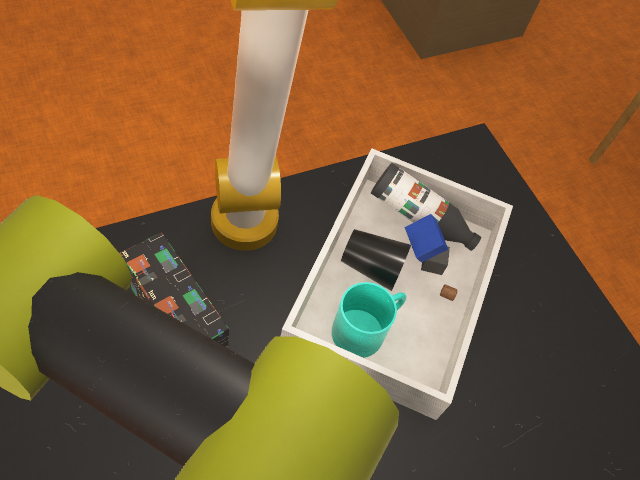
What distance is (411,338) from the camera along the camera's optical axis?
3.542ft

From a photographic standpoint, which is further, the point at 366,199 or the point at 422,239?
the point at 366,199

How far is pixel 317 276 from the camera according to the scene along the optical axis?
1.068 m

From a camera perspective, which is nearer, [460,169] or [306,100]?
[460,169]

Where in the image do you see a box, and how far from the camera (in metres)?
[426,238], 1.090 metres

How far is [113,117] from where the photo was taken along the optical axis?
2120mm

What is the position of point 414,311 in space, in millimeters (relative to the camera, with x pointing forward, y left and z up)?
(1106, -153, -116)

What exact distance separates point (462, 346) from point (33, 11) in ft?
6.554

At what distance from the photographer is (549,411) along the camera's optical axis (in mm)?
1049

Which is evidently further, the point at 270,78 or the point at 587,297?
the point at 587,297

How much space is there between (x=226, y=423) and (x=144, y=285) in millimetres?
436

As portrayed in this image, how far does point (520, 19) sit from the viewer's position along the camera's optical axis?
2.491 meters

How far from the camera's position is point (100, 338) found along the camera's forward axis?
1.512 feet

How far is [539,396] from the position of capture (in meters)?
1.060

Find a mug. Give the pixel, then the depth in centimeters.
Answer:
[365,315], 108.6 centimeters

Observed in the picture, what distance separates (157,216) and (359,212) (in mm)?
346

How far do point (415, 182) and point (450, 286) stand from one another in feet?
0.600

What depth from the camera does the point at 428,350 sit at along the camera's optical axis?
3.519ft

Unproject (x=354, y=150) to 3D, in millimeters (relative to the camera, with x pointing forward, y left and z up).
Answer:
(2180, -110, 286)
